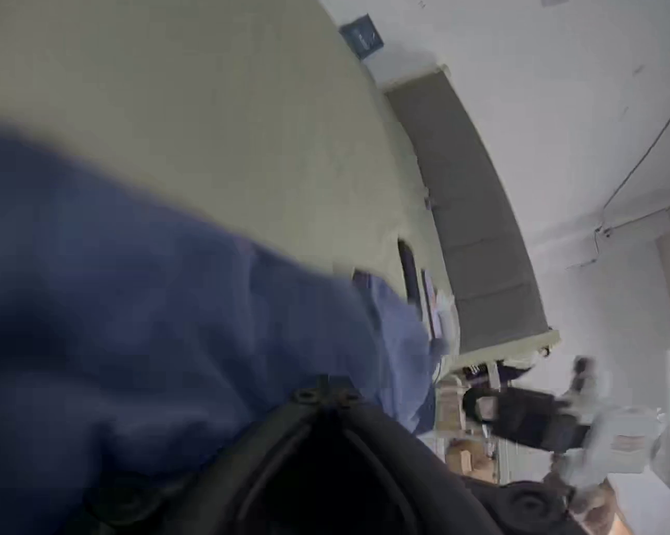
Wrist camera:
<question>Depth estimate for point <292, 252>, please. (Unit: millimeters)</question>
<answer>198</answer>
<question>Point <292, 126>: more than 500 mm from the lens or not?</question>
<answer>no</answer>
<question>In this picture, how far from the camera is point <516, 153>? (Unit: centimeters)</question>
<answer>179.9</answer>
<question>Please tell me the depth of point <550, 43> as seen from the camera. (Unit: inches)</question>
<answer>35.3</answer>
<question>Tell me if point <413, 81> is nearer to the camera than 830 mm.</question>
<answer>no</answer>
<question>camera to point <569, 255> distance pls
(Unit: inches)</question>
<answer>166.8</answer>
